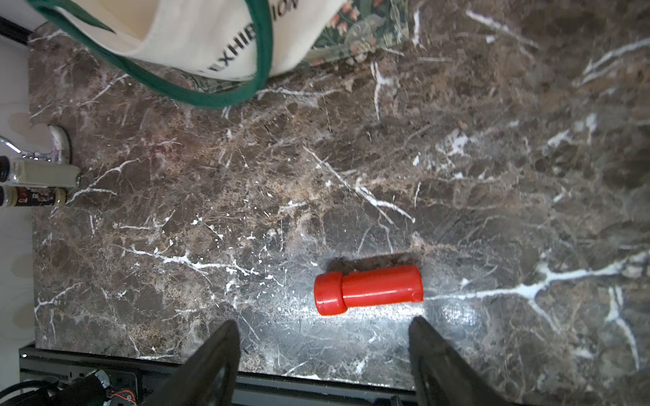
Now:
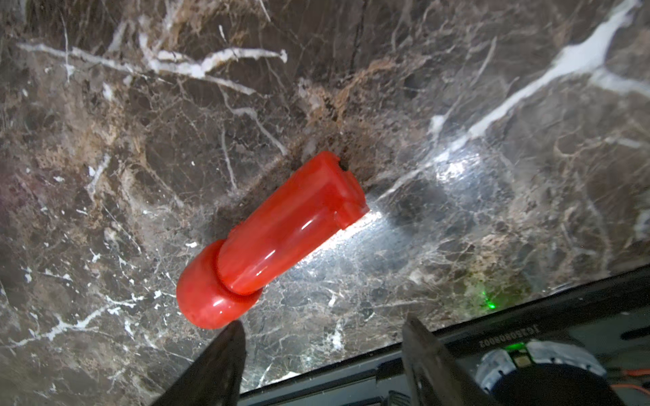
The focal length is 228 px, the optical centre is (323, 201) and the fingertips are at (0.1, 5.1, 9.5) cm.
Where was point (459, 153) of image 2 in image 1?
[469, 299]
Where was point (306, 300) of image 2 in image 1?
[357, 330]
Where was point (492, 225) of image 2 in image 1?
[473, 342]
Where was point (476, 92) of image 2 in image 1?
[484, 279]
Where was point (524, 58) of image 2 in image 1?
[505, 278]
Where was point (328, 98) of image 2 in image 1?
[423, 245]
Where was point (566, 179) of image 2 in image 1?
[511, 338]
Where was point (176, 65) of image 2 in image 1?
[366, 195]
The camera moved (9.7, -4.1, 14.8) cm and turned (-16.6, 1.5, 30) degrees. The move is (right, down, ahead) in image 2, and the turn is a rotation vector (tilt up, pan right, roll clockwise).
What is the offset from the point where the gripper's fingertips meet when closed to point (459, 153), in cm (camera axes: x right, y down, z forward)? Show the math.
In image 1: (469, 299)
Lens distortion: small
Without the rotation = (469, 299) rotated by (16.6, -1.5, -30) degrees = (468, 151)
Parallax in x = 468 - 459 = 9 px, too small to triangulate
Estimated depth ≈ 11.5 cm
Right of the camera = (x - centre x) × depth / focal length = (459 - 323) × 11.5 / 228 = 6.9 cm
Down from the camera = (y - centre y) × depth / focal length = (153 - 201) × 11.5 / 228 = -2.4 cm
Offset = (right, down, depth) - fingertips = (6.9, -2.4, 11.5) - (0.1, 5.1, 9.5) = (6.8, -7.5, 2.0) cm
Would closing now pinch that exact spot? no
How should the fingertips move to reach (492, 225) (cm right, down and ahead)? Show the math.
In image 1: (473, 342)
Lens distortion: small, but non-square pixels can throw off triangulation
Estimated depth ≈ 12.5 cm
Right of the camera = (x - centre x) × depth / focal length = (492 - 323) × 12.5 / 228 = 9.3 cm
Down from the camera = (y - centre y) × depth / focal length = (225 - 201) × 12.5 / 228 = 1.3 cm
Offset = (right, down, depth) - fingertips = (9.3, 1.3, 12.5) - (0.1, 5.1, 9.5) = (9.2, -3.8, 3.0) cm
Would closing now pinch that exact spot? no
